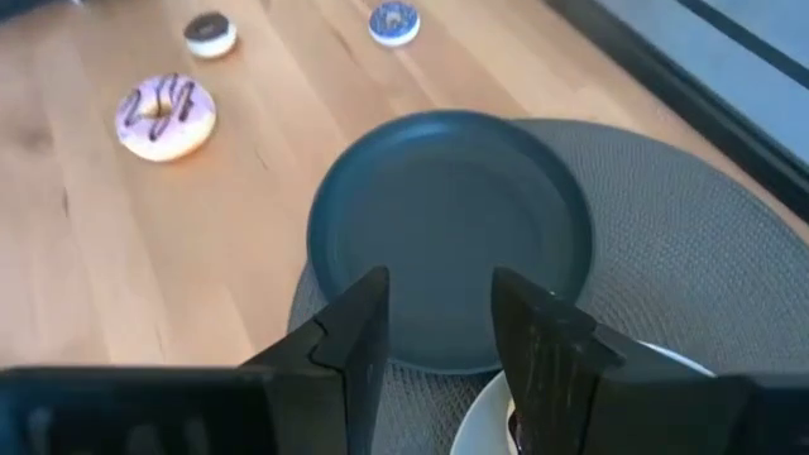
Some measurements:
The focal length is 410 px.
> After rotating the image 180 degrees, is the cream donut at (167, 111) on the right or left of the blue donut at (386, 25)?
right
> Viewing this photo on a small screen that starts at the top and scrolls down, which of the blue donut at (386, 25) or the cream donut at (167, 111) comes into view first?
the blue donut
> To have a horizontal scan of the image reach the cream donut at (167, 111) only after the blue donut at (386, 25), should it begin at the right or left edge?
right
